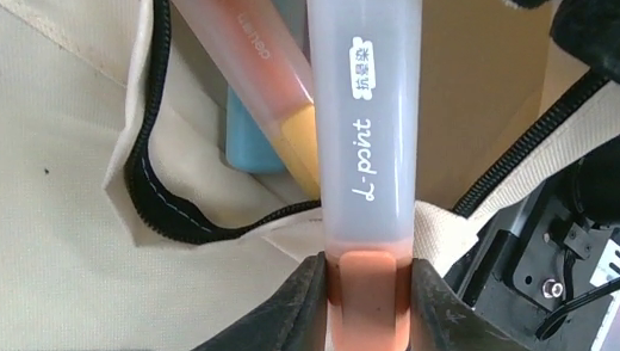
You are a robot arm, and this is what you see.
Quick check: how far is the orange highlighter @ (253, 55) from the translucent white plastic marker pen @ (365, 91)? [centimeters]
Answer:
6.2cm
Please report the distance between the lens and the translucent white plastic marker pen @ (365, 91). [centimeters]
Answer:
10.7cm
Say the depth of the orange highlighter @ (253, 55). [centimeters]
Answer:
16.0cm
Order pixel (470, 296) and pixel (258, 324) by distance to the camera: which is closest?
Answer:
pixel (258, 324)
Is pixel (527, 268) nearer the camera than the pale blue pen @ (250, 145) is? Return a boolean.
Answer:
false
